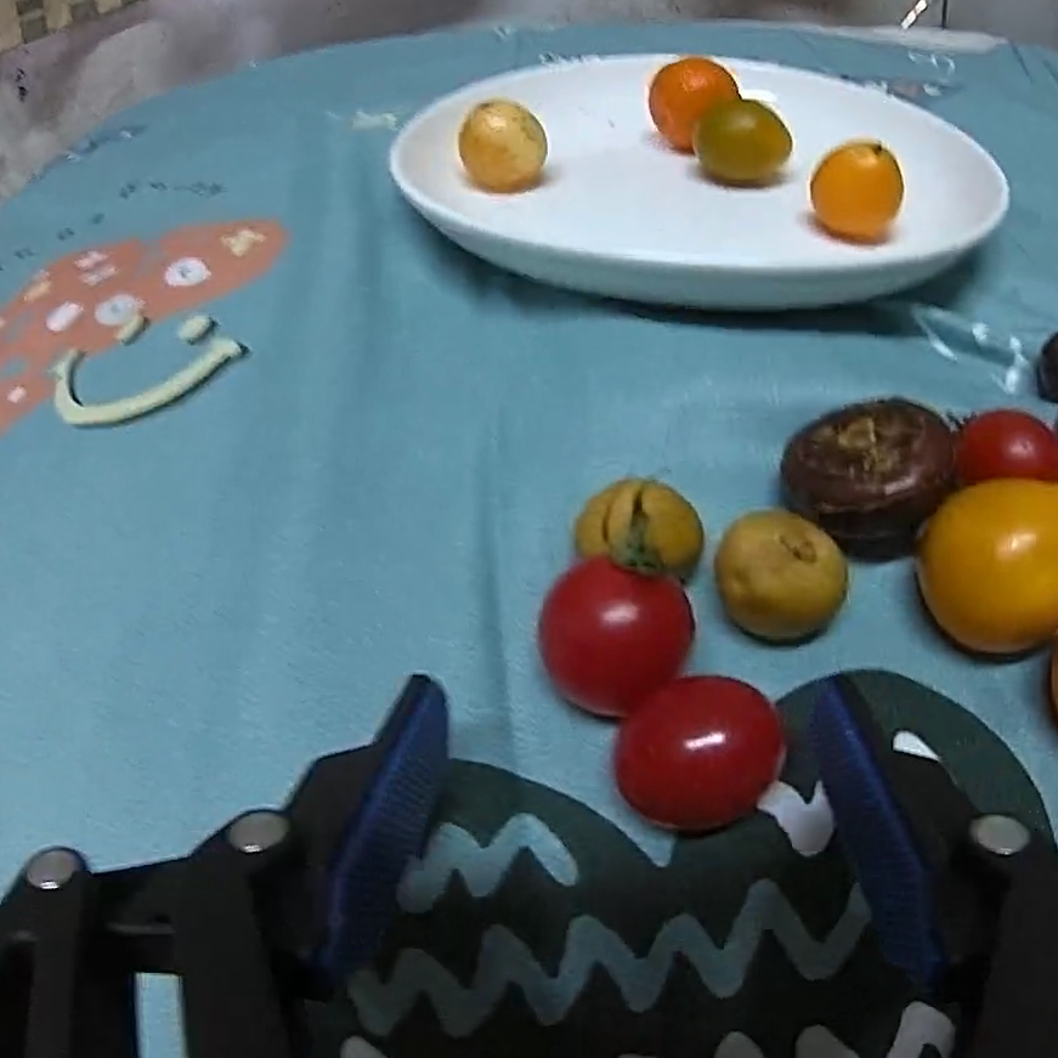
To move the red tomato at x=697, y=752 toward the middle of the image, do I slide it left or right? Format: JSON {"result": "left"}
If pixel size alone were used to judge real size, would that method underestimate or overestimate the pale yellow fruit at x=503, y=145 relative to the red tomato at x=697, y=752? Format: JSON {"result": "underestimate"}
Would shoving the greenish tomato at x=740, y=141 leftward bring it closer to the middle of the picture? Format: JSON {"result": "yes"}
